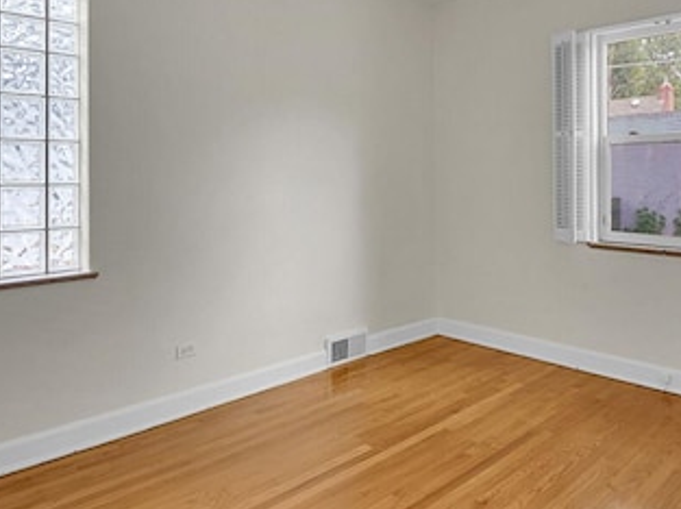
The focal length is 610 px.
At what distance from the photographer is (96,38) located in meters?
3.04

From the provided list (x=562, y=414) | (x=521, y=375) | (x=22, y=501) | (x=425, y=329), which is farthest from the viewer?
(x=425, y=329)

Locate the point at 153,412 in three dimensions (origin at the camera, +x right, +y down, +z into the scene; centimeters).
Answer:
(-96, 79, 347)

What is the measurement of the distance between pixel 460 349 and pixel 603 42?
2408 millimetres

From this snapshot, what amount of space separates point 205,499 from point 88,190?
1.54 meters

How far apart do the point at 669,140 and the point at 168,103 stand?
296 cm

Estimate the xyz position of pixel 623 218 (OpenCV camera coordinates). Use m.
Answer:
(1.86, -0.25, 3.89)

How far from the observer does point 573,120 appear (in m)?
3.90

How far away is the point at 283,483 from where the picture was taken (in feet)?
9.33

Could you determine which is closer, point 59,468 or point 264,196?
point 59,468

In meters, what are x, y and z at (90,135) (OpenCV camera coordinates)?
(-1.23, -0.61, 3.09)

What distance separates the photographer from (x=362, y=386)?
12.9 ft

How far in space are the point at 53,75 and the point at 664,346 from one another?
3.73 meters

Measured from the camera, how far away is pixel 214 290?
3.68 metres

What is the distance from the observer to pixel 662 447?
3.01 metres

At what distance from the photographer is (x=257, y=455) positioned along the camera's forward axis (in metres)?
3.11

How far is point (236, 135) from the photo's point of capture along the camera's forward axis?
3655 mm

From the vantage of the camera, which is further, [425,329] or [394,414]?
[425,329]

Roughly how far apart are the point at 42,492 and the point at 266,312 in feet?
4.88

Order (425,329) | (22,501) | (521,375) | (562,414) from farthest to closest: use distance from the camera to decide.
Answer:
1. (425,329)
2. (521,375)
3. (562,414)
4. (22,501)

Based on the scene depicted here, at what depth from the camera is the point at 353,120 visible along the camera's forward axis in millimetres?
4292

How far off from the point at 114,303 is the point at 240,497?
117cm

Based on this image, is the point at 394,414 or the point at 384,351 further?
the point at 384,351
